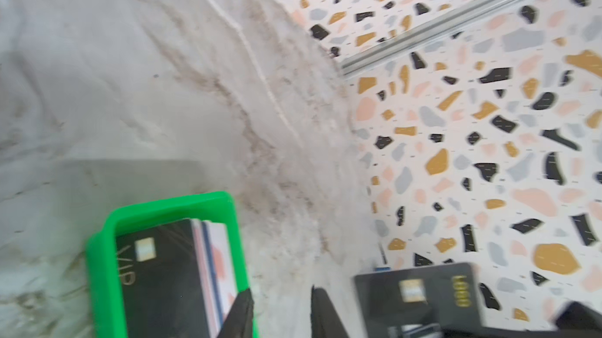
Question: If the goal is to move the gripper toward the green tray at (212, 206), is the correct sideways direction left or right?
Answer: Left.

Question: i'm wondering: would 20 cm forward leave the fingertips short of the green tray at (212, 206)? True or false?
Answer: False.

